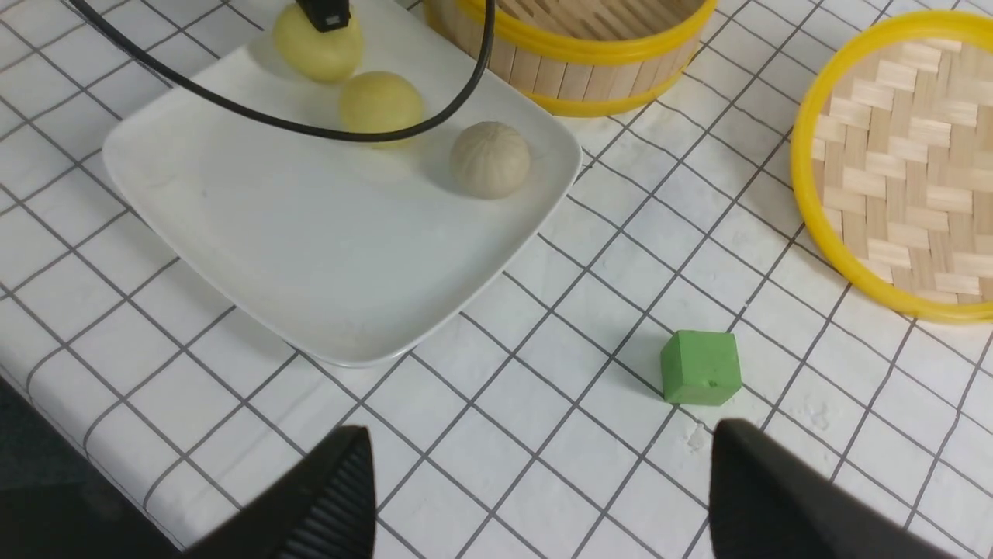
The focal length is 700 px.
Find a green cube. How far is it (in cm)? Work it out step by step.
Pixel: (701, 369)
Opposite edges: (662, 368), (739, 368)
Apparent size = 739 − 662 = 77 px
Physical size ≈ 4.3 cm
Depth = focal length × physical size ÷ apparent size = 700 × 4.3 ÷ 77 = 39.1 cm
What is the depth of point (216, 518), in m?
0.356
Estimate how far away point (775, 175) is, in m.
0.513
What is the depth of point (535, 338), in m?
0.425
